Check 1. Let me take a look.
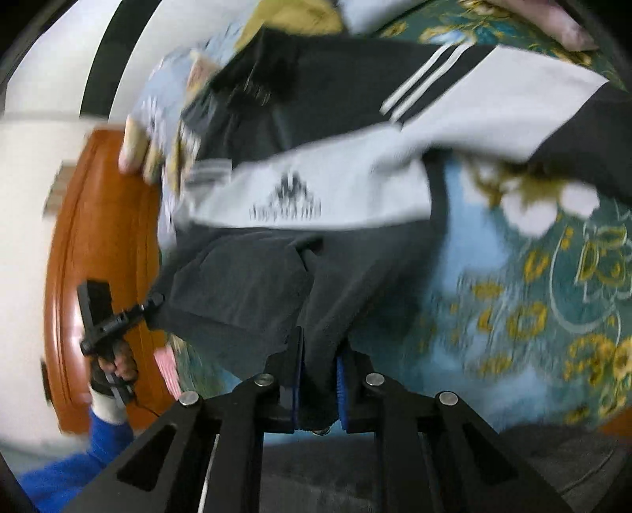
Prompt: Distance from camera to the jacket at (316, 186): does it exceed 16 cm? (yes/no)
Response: yes

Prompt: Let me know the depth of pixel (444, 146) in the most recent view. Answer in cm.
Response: 19.4 cm

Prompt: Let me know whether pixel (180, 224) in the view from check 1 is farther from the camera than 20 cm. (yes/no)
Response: yes

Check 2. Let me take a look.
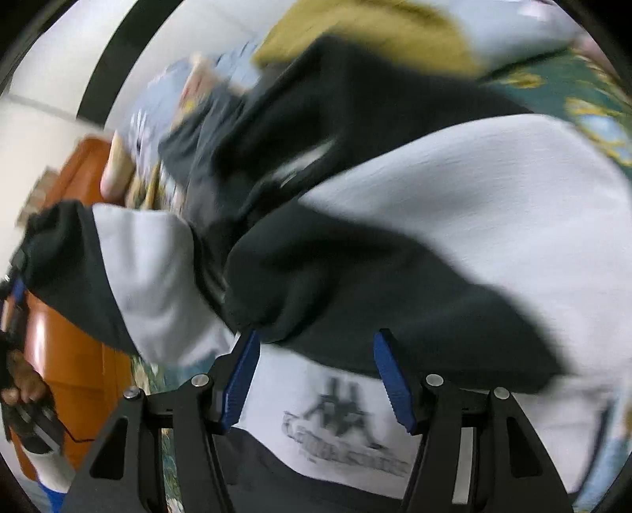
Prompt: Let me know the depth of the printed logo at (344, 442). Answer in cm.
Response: 14.1 cm

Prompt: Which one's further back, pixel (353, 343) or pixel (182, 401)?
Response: pixel (353, 343)

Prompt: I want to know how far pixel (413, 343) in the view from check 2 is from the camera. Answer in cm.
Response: 12.1 cm

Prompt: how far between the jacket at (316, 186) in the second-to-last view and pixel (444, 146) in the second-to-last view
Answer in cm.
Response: 15.7 cm

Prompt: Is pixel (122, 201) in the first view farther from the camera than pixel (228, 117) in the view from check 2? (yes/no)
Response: yes

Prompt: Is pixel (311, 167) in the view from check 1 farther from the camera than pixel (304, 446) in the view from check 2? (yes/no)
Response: yes

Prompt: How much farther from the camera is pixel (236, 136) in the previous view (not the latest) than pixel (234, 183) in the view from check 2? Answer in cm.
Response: 19.3 cm

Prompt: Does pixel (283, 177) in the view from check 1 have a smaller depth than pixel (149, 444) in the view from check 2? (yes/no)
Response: no

